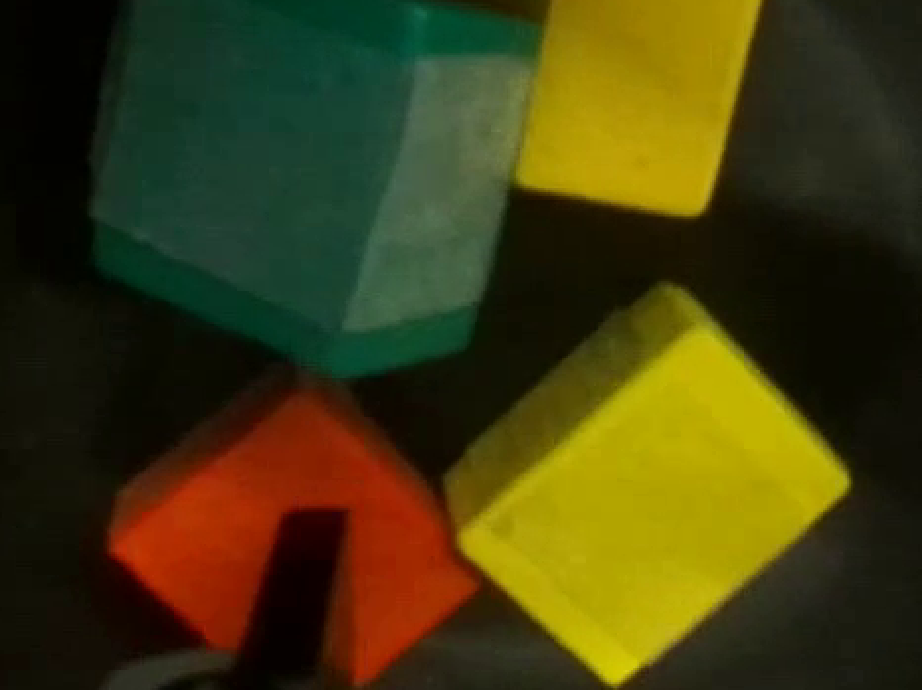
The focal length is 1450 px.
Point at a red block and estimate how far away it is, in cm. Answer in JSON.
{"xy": [293, 449], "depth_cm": 15.4}
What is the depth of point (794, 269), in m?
0.171
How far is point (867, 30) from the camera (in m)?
0.158
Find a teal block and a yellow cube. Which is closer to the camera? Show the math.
Teal block: pixel (309, 123), depth ≈ 13.2 cm
Yellow cube: pixel (653, 475), depth ≈ 15.4 cm
Depths: 13.2 < 15.4
Closer: teal block
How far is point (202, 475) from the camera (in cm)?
15.4
